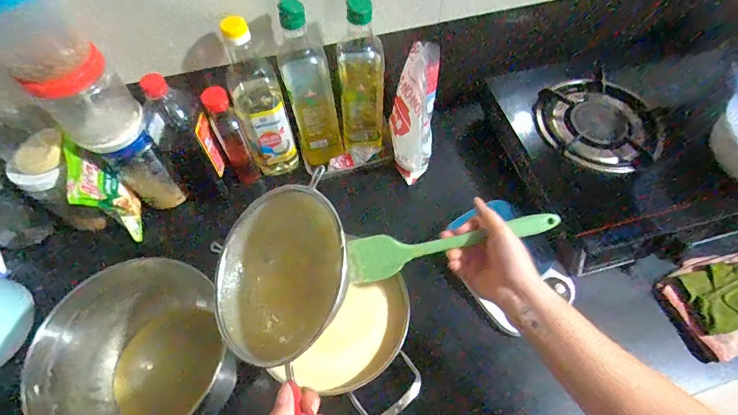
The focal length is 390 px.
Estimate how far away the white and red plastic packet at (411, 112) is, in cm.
66.8
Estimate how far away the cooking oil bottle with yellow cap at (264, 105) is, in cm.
62.0
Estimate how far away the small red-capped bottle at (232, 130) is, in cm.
64.1
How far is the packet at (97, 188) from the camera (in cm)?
60.9
